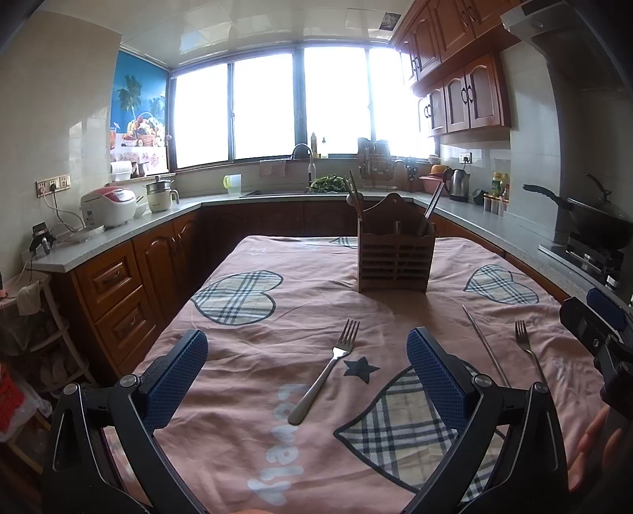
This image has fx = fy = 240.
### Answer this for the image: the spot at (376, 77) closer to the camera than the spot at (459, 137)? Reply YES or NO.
NO

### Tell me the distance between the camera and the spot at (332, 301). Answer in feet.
1.4 feet

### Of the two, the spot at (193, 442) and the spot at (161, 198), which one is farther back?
the spot at (161, 198)

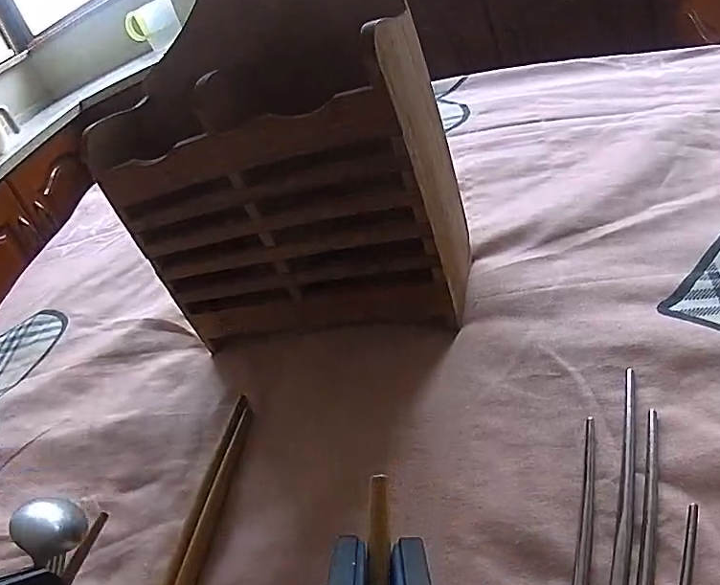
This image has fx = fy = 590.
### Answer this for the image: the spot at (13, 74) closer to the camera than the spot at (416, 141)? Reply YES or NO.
NO

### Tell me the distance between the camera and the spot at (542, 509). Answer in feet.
0.6 feet

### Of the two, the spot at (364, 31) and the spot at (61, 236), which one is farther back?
the spot at (61, 236)

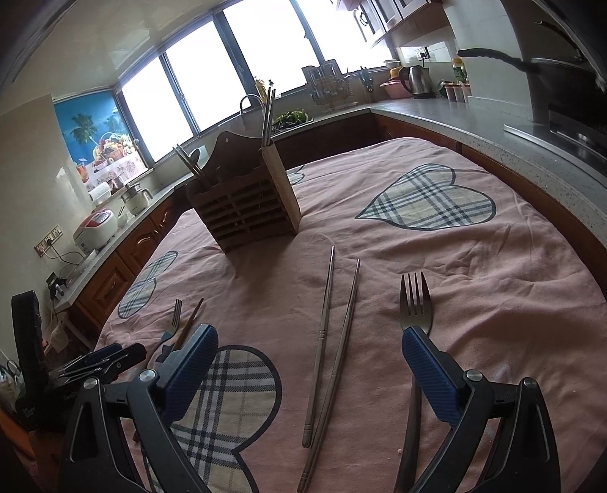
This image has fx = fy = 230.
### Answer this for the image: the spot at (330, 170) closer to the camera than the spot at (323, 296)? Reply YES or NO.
NO

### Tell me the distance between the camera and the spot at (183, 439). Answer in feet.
0.5 feet

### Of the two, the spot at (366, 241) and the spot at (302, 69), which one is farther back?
the spot at (302, 69)

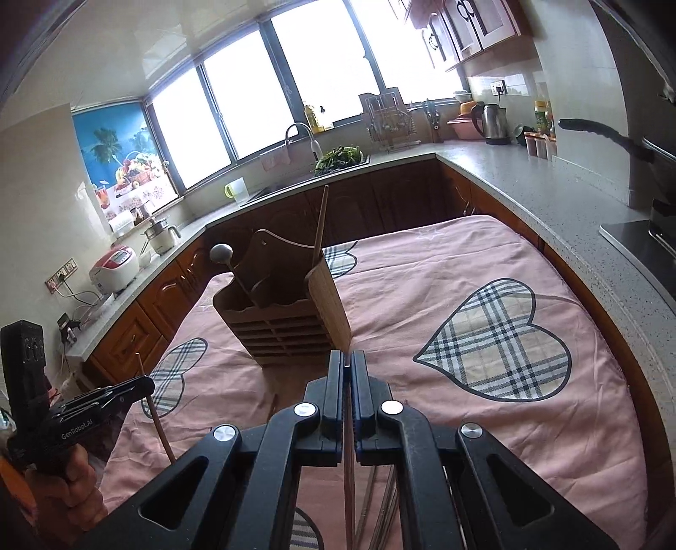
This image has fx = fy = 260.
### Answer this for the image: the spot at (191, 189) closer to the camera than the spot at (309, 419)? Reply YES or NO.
NO

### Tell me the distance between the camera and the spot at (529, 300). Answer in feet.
1.0 feet

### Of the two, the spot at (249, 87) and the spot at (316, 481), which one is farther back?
the spot at (249, 87)

